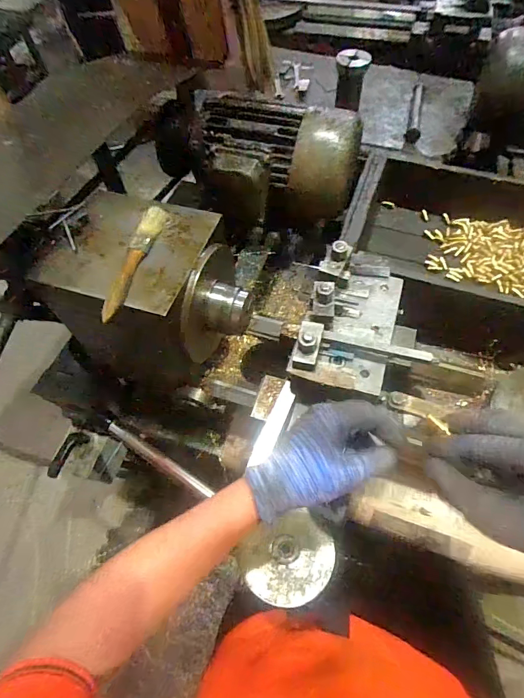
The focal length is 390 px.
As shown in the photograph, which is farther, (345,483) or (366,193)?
(366,193)

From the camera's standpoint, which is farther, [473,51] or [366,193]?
[473,51]

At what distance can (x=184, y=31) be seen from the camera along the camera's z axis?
2.395 ft

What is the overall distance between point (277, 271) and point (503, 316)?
0.42 metres

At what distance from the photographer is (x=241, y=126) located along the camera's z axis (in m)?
0.63

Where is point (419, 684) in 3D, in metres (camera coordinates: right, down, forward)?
(0.149, 0.316, 0.366)

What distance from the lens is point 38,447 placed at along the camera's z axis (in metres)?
1.48

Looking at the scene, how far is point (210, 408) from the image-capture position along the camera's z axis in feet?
1.80

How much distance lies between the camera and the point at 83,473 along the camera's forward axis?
69.7 cm

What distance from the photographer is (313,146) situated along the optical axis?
0.61m

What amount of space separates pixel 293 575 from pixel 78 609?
0.19 m

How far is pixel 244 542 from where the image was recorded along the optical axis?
1.294ft

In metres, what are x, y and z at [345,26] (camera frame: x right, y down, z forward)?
(0.229, -0.878, 1.060)

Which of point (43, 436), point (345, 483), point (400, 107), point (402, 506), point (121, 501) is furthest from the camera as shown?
point (43, 436)

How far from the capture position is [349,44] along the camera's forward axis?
3.457ft

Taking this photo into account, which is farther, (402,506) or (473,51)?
(473,51)

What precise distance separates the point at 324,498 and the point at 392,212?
718mm

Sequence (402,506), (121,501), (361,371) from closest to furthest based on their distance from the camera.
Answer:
(361,371)
(402,506)
(121,501)

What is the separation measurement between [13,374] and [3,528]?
1.632 ft

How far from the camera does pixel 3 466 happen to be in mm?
1315

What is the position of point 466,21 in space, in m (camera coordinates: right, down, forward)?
(0.469, -0.752, 0.893)

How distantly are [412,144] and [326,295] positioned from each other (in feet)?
1.80

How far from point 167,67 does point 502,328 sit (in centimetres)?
82.5
